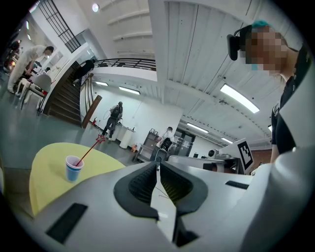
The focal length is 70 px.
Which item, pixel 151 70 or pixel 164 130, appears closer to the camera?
pixel 151 70

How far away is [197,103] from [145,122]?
83.56 inches

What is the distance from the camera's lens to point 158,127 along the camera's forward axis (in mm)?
2962

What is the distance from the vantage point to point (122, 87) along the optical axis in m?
2.931

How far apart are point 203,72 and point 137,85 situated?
255.2cm

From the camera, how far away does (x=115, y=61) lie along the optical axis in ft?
9.438

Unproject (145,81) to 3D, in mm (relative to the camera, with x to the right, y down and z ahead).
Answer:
(-383, -1443, 2199)

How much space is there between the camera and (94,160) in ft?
1.245

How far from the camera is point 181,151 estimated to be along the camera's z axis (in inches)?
180.95

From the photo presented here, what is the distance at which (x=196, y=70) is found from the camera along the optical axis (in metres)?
1.382

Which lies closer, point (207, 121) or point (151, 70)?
point (151, 70)

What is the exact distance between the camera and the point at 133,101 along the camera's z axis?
3360 mm

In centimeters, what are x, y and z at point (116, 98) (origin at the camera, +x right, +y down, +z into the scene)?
(-215.3, -144.7, 350.2)

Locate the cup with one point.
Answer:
(73, 168)

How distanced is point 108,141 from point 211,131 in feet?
15.775

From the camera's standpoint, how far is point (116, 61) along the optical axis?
9.404 feet

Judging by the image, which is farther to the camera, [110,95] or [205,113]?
[110,95]

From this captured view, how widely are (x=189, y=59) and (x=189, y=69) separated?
269mm
